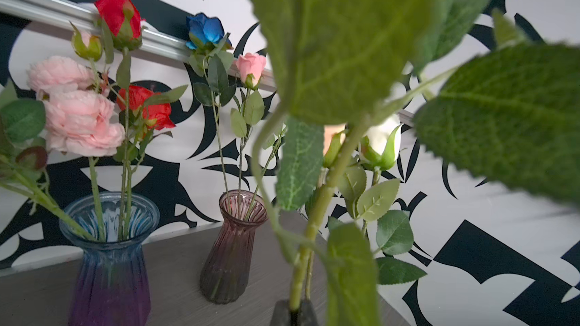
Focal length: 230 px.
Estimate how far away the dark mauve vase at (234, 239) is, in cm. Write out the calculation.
Physical span: about 23.0 cm
Opposite edges: (219, 303), (247, 191)
Apparent span = sqrt((247 - 219)^2 + (303 - 191)^2) = 115 px
Distance from the camera = focal length * physical span / apparent span = 230 * 23.0 / 115 = 46.0 cm
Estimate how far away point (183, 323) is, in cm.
42.6
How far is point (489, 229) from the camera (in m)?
0.54
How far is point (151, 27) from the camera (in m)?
0.38
